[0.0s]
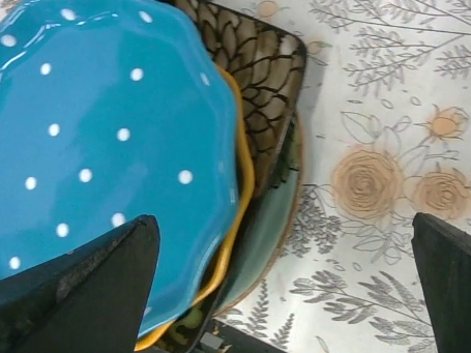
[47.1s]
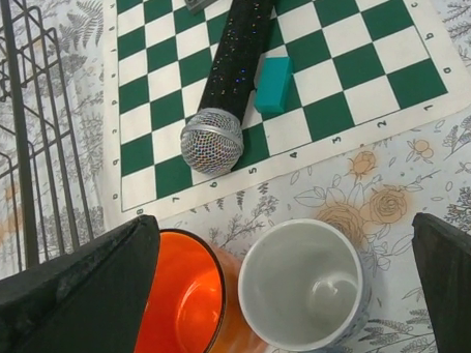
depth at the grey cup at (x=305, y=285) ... 31 centimetres.
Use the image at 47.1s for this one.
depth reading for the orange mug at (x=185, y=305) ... 35 centimetres.
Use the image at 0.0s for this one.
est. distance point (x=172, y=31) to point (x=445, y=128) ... 15 centimetres.
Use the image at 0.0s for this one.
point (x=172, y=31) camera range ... 23 centimetres.
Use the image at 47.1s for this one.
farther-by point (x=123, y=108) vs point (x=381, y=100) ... 13 centimetres.
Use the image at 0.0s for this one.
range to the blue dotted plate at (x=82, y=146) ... 26 centimetres.
